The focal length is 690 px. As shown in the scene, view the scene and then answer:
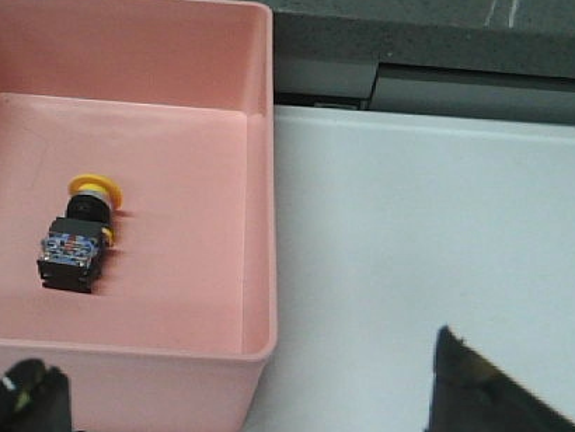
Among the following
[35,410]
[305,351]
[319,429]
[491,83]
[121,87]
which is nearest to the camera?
[35,410]

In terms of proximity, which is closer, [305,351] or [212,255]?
[305,351]

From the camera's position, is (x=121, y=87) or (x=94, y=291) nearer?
(x=94, y=291)

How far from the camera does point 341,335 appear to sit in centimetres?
45.7

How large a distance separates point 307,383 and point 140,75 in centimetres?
29.2

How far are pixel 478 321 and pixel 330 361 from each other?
11.1cm

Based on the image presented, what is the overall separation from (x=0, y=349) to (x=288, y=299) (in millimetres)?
210

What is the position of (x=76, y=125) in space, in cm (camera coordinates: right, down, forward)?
(-17.4, -7.5, 55.8)

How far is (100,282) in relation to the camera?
45.6cm

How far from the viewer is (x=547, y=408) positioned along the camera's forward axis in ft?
0.308

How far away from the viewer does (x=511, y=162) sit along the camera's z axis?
60.0 centimetres

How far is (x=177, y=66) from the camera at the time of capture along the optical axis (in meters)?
0.561

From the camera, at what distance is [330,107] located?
0.635m

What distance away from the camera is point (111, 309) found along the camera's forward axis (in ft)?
1.455

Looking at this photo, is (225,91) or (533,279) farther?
(225,91)

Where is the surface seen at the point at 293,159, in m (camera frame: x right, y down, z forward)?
(0.005, -0.047, 0.568)

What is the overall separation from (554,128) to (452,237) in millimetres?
183

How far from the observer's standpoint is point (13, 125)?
0.548 meters

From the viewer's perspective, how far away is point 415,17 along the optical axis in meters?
0.566

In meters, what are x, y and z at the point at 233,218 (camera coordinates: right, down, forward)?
(-0.040, 0.002, 0.512)

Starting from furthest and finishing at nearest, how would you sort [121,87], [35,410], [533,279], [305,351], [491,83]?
[491,83] > [121,87] > [533,279] > [305,351] > [35,410]

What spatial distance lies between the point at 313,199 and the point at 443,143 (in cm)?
14.0

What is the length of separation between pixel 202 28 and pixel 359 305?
0.245 m
